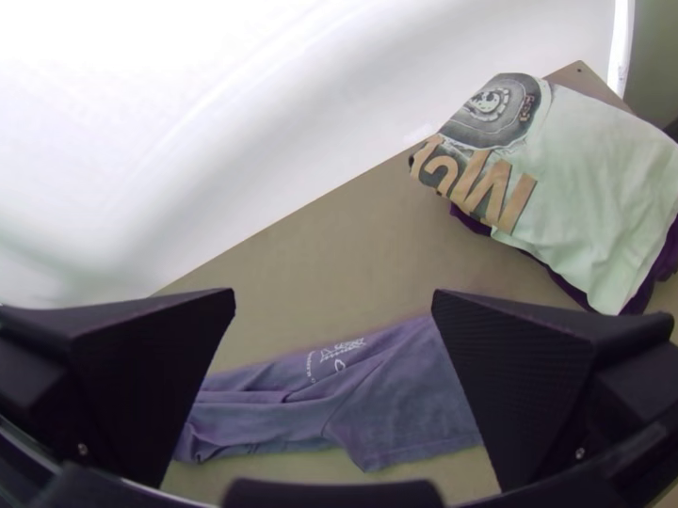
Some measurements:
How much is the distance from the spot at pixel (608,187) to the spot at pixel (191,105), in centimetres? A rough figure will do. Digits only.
51
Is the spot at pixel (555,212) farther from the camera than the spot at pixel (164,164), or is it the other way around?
spot at pixel (164,164)
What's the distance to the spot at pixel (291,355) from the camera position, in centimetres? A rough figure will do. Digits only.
45
